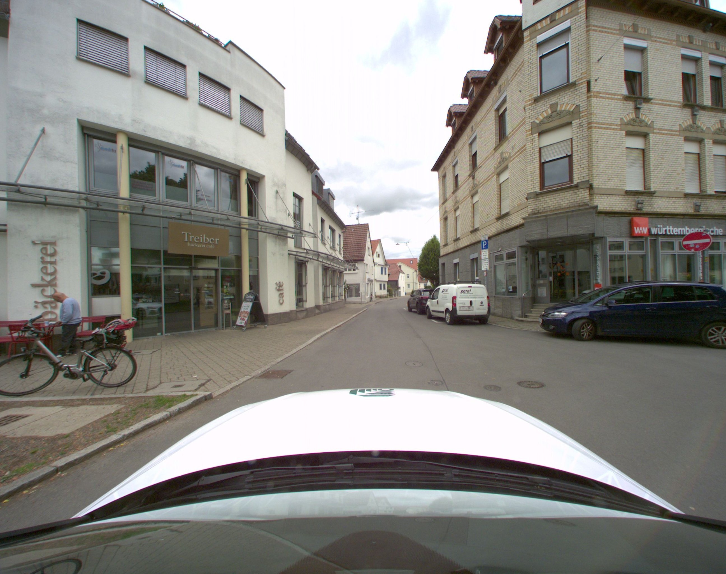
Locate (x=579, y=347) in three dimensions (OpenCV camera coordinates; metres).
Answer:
(5.13, 1.48, 6.59)

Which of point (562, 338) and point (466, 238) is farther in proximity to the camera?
point (466, 238)

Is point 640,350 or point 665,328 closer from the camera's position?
point 640,350

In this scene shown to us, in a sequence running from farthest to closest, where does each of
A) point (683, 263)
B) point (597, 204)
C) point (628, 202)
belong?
point (683, 263)
point (628, 202)
point (597, 204)

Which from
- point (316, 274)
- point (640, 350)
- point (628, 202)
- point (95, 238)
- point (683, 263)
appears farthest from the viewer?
point (316, 274)

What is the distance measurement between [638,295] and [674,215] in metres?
4.85

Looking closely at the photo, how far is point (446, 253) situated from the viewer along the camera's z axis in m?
21.4

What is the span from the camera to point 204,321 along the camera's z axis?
38.0 ft

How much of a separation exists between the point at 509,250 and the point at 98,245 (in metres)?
14.9

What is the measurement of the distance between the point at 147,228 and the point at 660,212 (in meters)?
17.9

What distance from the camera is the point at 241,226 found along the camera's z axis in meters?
10.7

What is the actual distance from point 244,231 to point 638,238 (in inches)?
580

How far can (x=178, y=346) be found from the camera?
7566 millimetres

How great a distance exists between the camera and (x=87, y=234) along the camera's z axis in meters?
7.91

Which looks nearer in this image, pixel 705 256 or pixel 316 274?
pixel 705 256

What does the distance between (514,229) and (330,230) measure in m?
13.2

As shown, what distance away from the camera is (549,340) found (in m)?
7.36

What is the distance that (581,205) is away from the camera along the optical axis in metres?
9.07

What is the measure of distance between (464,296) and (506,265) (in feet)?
10.6

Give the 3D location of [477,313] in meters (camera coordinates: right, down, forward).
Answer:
(4.44, 1.14, 11.07)

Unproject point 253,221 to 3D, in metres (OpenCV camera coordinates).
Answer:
(-3.99, -2.21, 9.50)

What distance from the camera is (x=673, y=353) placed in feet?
19.3

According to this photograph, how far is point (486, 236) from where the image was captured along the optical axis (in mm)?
14564
